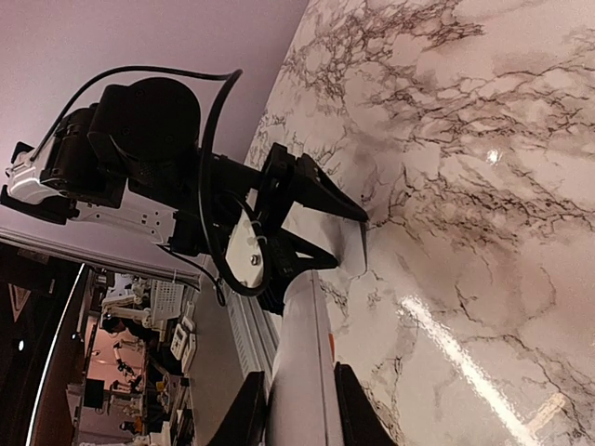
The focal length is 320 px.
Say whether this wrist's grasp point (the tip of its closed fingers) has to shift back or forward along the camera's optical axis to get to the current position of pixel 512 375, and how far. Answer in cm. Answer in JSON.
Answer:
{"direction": "forward", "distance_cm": 3.7}

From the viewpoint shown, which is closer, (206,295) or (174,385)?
(206,295)

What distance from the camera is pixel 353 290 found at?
0.28m

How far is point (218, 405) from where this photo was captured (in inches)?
21.24

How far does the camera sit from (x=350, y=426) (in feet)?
0.20

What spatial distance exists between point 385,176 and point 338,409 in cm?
23.6

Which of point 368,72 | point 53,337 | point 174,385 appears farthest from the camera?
point 53,337

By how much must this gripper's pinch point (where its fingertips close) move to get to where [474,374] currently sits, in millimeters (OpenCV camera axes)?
(107, 40, 59)

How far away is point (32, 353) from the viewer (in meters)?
3.45

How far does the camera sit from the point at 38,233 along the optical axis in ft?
2.37

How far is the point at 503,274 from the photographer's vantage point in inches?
6.12

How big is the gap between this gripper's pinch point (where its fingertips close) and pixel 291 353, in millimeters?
9

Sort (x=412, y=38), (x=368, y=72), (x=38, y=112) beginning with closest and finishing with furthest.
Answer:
(x=412, y=38), (x=368, y=72), (x=38, y=112)

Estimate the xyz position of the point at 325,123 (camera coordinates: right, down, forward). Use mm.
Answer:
(47, -128, 405)

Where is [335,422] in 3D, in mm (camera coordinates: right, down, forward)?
(10, 47, 64)

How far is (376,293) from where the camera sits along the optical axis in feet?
0.83

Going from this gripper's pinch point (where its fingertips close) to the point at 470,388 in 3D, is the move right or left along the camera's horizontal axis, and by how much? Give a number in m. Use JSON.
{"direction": "right", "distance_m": 0.105}

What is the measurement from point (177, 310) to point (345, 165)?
1.01 metres

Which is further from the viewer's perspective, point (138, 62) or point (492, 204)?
point (138, 62)

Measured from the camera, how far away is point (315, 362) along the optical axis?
0.290 feet

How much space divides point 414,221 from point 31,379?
17.578 feet

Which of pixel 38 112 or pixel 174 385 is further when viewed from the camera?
pixel 174 385

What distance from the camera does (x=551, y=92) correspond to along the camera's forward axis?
5.45 inches

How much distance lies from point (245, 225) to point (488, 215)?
6.66 inches

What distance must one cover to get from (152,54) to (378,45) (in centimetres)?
54.8

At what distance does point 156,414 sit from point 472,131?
3375mm

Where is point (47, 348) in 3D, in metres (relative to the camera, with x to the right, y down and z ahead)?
(-3.716, 1.963, 3.666)
